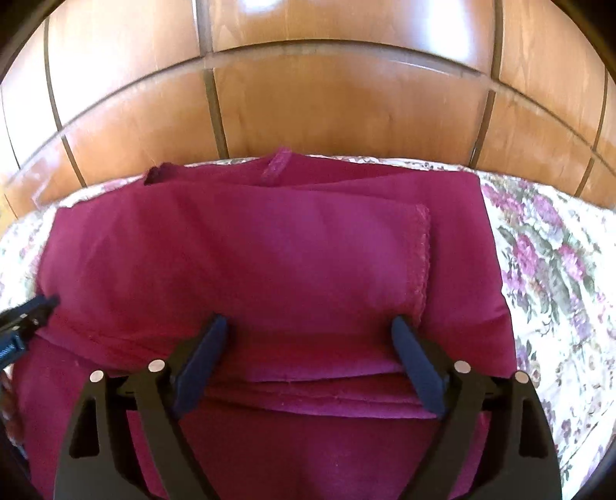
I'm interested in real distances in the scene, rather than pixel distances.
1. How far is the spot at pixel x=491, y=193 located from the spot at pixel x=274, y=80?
28.8 centimetres
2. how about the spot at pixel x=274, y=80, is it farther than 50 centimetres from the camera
No
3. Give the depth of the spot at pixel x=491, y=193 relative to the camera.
20.0 centimetres
